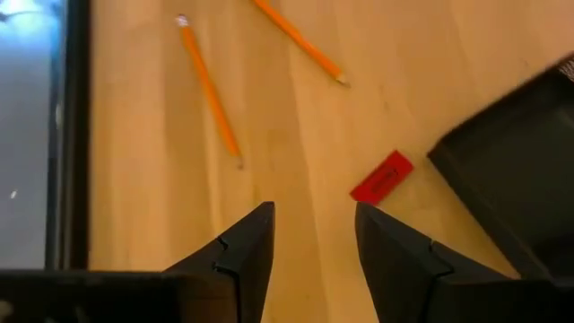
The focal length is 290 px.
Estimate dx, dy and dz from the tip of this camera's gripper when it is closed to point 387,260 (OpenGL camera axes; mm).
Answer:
(17, -7, 30)

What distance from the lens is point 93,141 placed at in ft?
1.087

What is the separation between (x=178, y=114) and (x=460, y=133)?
0.865 ft

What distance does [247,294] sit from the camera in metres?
0.063

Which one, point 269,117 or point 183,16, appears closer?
point 269,117

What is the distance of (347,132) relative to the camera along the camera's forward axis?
0.250 metres

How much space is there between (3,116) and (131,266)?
0.988ft

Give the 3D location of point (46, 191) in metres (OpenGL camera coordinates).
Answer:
(-0.287, -0.032, -0.338)

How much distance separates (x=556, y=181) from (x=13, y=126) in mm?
582

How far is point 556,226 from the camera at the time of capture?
0.196m

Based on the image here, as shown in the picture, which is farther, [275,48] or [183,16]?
[183,16]

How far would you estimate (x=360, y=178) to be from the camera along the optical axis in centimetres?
24.0

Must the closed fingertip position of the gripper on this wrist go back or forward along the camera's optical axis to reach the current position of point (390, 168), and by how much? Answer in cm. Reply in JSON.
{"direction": "forward", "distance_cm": 12.0}

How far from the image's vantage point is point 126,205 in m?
0.302

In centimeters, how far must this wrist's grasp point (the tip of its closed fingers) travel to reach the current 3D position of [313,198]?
13.9

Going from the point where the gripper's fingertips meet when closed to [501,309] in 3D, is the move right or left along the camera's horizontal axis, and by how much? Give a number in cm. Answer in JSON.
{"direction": "right", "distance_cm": 2.2}

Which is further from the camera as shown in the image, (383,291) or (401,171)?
(401,171)

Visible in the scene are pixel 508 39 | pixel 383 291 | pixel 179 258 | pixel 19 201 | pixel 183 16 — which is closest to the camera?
pixel 383 291

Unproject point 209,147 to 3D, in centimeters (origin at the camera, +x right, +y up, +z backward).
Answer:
(-7.9, 1.7, -28.6)

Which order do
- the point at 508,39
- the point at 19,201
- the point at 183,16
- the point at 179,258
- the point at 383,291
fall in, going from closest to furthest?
the point at 383,291 < the point at 508,39 < the point at 179,258 < the point at 183,16 < the point at 19,201

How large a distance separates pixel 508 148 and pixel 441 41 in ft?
0.331

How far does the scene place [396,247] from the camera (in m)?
0.073

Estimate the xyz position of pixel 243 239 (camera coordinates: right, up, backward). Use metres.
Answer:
(-0.012, -0.019, -0.073)

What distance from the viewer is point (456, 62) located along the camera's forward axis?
0.767 feet

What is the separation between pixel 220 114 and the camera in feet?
0.935

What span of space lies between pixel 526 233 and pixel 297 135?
0.185 m
